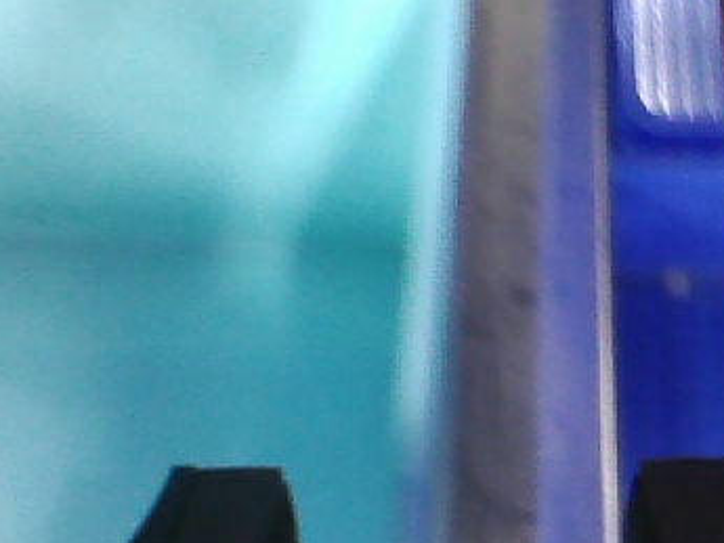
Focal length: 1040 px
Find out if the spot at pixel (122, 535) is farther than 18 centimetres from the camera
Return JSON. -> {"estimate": true}
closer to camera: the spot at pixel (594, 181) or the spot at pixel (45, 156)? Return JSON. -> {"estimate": "spot at pixel (45, 156)"}
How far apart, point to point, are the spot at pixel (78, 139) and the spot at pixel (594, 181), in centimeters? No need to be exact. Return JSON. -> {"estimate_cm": 13}
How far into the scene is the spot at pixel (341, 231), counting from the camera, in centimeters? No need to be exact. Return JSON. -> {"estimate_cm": 25}
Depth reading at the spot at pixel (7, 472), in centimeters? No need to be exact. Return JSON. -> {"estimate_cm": 25}
